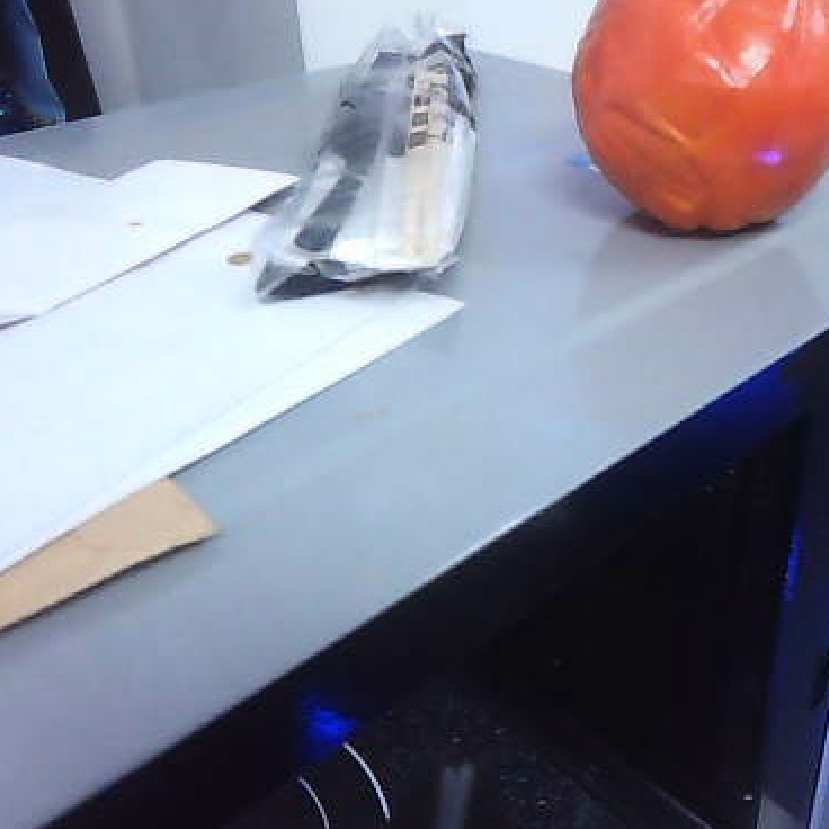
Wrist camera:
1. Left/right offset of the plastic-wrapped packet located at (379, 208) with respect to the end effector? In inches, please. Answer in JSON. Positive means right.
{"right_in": -1.5}
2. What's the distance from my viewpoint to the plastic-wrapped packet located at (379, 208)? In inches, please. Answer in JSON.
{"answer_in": 10.5}
